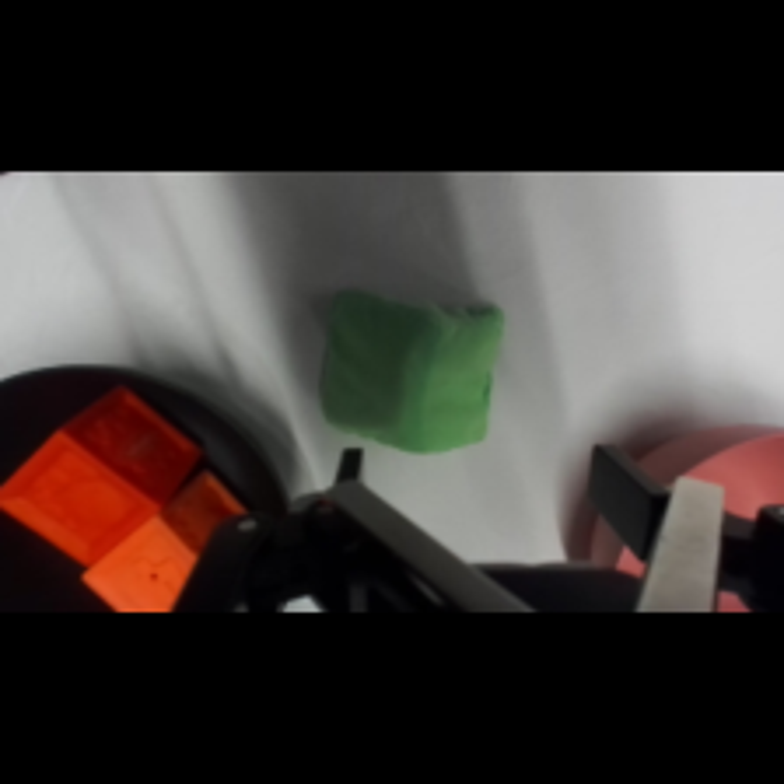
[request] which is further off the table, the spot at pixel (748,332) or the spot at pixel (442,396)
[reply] The spot at pixel (442,396)
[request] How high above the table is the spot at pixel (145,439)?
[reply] 3.2 centimetres
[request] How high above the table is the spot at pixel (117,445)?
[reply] 4.6 centimetres
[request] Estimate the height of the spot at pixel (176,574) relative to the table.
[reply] 5.6 centimetres
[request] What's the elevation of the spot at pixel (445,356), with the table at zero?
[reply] 4.0 centimetres
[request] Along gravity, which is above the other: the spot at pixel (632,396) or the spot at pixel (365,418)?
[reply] The spot at pixel (365,418)
